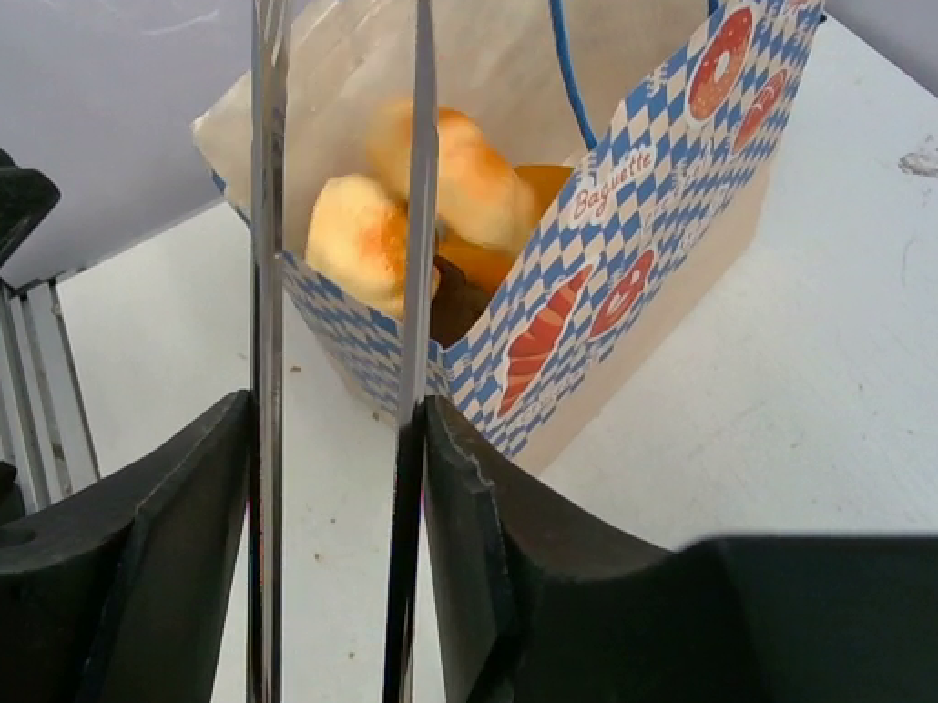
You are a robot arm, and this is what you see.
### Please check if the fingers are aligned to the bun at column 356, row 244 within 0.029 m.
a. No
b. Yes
a

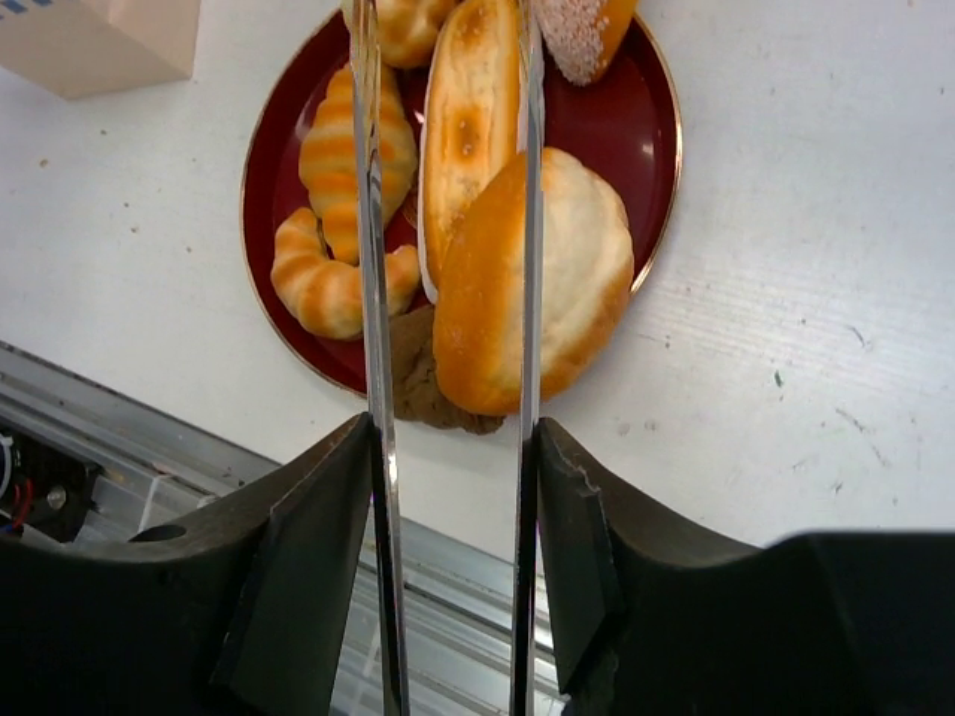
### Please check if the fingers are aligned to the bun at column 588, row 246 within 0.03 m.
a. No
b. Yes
a

